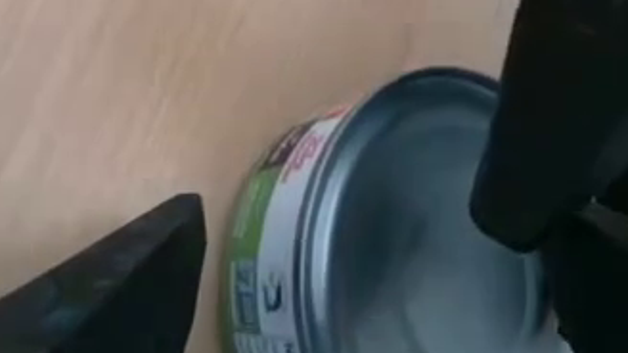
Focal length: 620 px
Input: Between the spot at column 334, row 93 and the spot at column 491, row 323, which is at greater depth?
Output: the spot at column 334, row 93
Input: distance from camera to the spot at column 41, row 281?
Output: 7.5 cm
Input: Between the spot at column 473, row 284 and the spot at column 491, row 323, what's the distance?
Output: 0.8 cm
Input: What's the camera depth reading for the spot at column 159, row 35?
Output: 13.5 cm
Input: Work out how far the spot at column 473, row 284 is from the camera's viewpoint.
Output: 12.3 cm
Input: Camera distance of the spot at column 0, row 45?
Output: 11.6 cm
